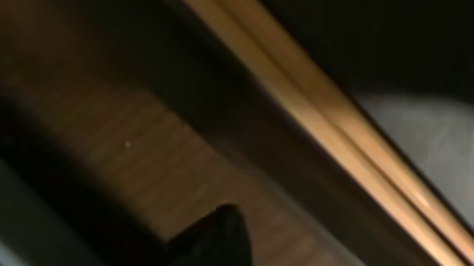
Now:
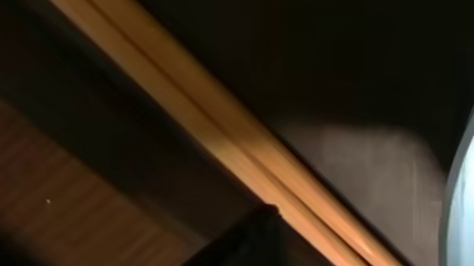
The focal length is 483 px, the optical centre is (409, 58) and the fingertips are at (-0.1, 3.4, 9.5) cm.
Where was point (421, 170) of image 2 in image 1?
out of view
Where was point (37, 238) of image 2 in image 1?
[117, 177]
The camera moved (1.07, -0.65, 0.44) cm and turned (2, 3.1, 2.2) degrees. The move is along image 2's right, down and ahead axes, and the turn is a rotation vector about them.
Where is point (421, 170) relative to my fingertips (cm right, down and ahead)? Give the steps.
Same point in image 1: out of view, so can't triangulate
Depth ≈ 13.8 cm
Right of the camera = (x − centre x) × depth ÷ focal length = (421 − 409) × 13.8 ÷ 483 = 0.3 cm
Down from the camera = (y − centre y) × depth ÷ focal length = (170 − 58) × 13.8 ÷ 483 = 3.2 cm
From the fingertips = (right, down, depth) − fingertips = (0.3, 3.2, 13.8) − (-0.1, 3.4, 9.5) = (0.4, -0.2, 4.3) cm
Between the fingers? no
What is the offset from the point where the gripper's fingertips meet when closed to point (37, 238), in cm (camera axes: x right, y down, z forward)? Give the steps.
Same point in image 1: (117, 177)
Lens distortion: small
Corrected for the turn = (117, 177) rotated by (-2, -3.1, -2.2) degrees = (82, 212)
Disparity in x = 82 − 37 = 45 px
Pixels from centre = 82 − 409 = -327 px
Depth = (focal length × move right − pixels from centre × move ahead) ÷ disparity = (483 × 1.07 − (-327) × 0.44) ÷ 45 = (516.81 − (-143.88)) ÷ 45 = 660.69 ÷ 45 = 14.7 cm
Right of the camera ≈ -11.5 cm
Down from the camera ≈ 5.6 cm
From the fingertips = (right, down, depth) − fingertips = (-11.5, 5.6, 14.7) − (-0.1, 3.4, 9.5) = (-11.4, 2.2, 5.2) cm
Between the fingers? no
